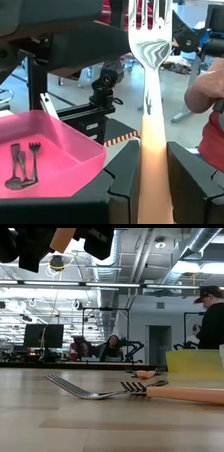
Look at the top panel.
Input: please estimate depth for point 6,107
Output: About 263.8cm from the camera.
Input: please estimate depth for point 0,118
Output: About 53.5cm from the camera.
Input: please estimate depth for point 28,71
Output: About 55.8cm from the camera.
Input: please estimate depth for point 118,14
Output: About 66.9cm from the camera.
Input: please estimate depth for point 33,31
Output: About 11.1cm from the camera.
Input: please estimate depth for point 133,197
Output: About 6.4cm from the camera.
